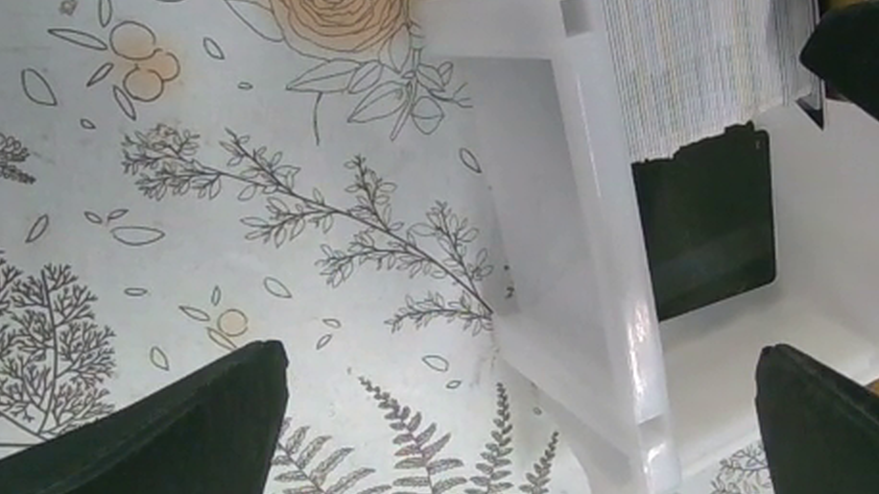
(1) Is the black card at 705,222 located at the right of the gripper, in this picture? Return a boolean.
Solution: True
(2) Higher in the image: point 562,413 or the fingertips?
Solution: The fingertips.
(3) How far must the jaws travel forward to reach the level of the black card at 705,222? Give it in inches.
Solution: 3.8 inches.
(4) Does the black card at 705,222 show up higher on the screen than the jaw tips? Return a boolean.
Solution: True.
